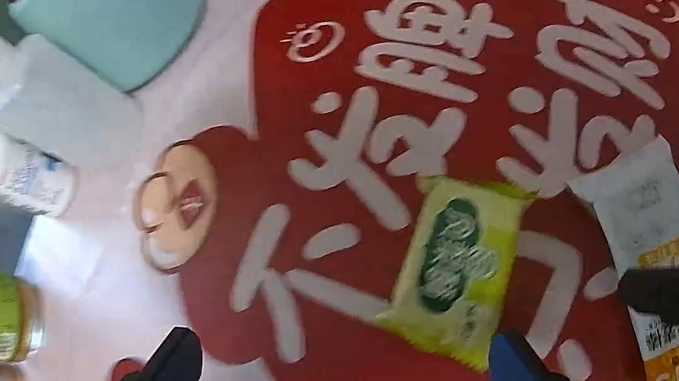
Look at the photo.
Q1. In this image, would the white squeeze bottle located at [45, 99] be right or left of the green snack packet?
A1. Left

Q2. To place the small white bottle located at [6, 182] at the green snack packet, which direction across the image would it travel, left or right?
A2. Right

